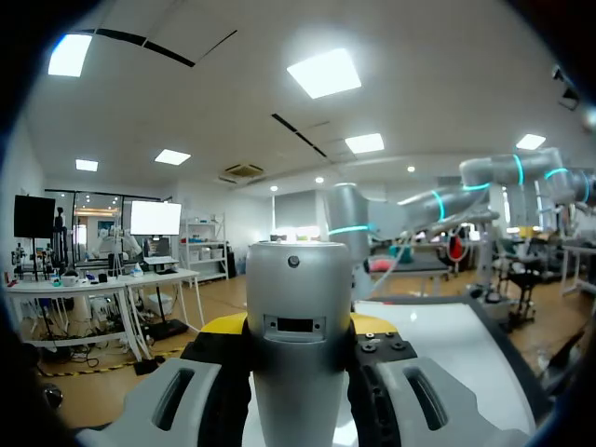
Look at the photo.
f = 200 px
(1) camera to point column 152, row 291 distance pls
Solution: Its depth is about 2.863 metres.
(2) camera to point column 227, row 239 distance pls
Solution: Its depth is about 5.198 metres.
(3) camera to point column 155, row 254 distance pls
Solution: Its depth is about 1.712 metres.
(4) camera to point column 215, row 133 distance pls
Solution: Its depth is about 2.529 metres.
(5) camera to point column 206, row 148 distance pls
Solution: Its depth is about 2.930 metres.
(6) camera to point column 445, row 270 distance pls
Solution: Its depth is about 1.307 metres.
